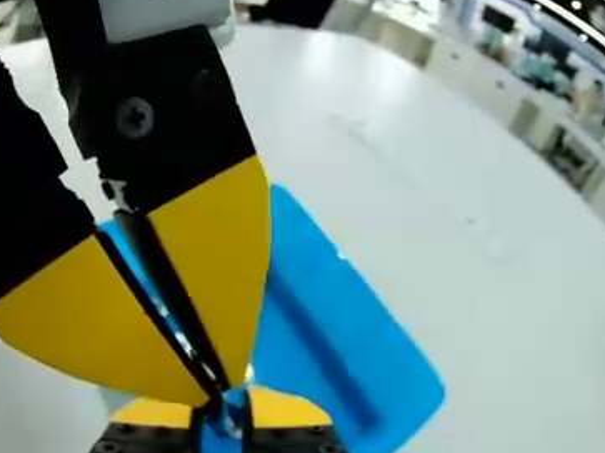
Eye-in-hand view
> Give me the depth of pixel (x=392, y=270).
0.291 m
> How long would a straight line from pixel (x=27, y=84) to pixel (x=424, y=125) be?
0.615 m
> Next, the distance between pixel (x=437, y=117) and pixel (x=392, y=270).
0.464 m
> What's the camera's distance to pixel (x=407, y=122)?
0.551 m
